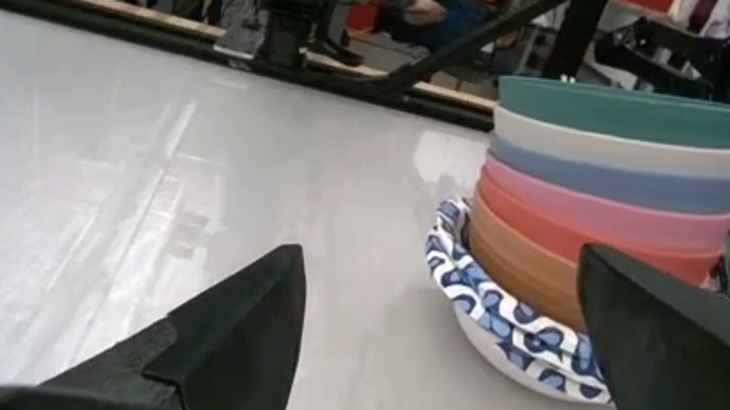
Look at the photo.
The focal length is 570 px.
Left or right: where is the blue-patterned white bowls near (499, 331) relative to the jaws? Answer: right
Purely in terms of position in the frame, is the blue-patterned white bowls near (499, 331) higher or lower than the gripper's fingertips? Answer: lower
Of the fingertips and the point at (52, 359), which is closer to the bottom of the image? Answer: the point at (52, 359)
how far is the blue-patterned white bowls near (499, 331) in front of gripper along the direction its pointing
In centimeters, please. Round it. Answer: 17
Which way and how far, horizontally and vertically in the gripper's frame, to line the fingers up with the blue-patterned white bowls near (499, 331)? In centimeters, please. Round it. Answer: right 5, down 13
